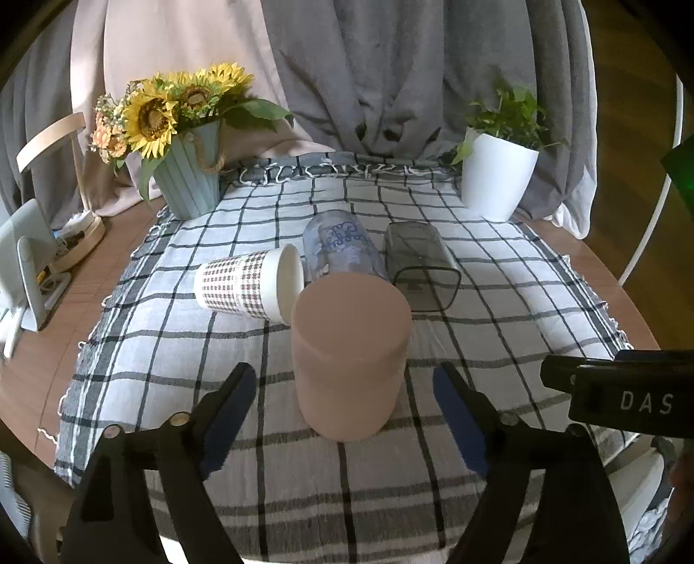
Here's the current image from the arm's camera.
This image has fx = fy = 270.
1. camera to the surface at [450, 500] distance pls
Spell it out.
fourteen centimetres
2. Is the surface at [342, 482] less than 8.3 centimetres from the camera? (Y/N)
N
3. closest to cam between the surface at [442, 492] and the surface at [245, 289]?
the surface at [442, 492]
